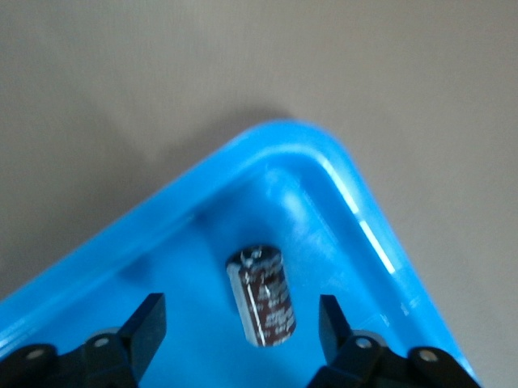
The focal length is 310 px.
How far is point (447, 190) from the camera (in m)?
0.193
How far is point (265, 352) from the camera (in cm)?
19.8
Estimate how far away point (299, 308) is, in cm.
19.4
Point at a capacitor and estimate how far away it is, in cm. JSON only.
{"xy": [263, 296], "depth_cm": 15.7}
